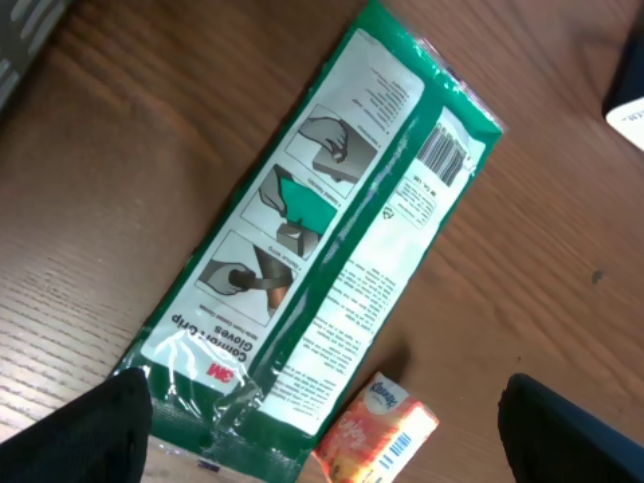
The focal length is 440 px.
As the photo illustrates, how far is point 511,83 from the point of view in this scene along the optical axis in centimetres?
34.1

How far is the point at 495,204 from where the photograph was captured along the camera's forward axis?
0.344 metres

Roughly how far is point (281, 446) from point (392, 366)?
0.315 ft

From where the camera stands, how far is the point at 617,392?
1.375 feet

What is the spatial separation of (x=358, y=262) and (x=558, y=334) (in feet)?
0.718

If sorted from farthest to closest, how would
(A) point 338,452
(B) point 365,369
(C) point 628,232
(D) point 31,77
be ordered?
(C) point 628,232 → (B) point 365,369 → (A) point 338,452 → (D) point 31,77

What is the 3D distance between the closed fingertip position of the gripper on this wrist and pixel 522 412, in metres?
0.041

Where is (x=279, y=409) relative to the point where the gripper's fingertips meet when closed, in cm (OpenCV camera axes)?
(-2.8, 7.5, 18.5)

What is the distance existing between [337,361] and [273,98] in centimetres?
17.5

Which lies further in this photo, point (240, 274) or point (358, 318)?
point (358, 318)

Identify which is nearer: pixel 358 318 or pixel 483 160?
pixel 358 318

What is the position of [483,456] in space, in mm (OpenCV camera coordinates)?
(136, 181, 361)

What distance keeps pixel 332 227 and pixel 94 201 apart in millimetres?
138

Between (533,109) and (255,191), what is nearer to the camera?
(255,191)

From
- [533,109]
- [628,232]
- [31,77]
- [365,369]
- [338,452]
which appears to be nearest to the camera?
[31,77]

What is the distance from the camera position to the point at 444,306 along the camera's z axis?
1.094ft

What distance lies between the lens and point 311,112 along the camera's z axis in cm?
26.9

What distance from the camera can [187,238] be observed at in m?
0.260

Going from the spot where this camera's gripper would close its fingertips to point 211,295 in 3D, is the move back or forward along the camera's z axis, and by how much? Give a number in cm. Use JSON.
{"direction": "forward", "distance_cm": 15.9}

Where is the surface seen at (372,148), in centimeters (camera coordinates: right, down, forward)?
(3.3, -6.1, 28.5)

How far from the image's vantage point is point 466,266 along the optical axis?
338mm

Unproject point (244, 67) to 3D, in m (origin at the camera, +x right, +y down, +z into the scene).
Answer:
(-0.047, -0.106, 0.265)

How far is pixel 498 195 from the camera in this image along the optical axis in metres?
0.345

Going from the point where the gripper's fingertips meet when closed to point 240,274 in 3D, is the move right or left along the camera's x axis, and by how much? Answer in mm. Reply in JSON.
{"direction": "left", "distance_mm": 49}

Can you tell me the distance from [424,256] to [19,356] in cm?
25.7

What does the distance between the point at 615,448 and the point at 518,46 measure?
0.354m

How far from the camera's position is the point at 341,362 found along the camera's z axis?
293mm
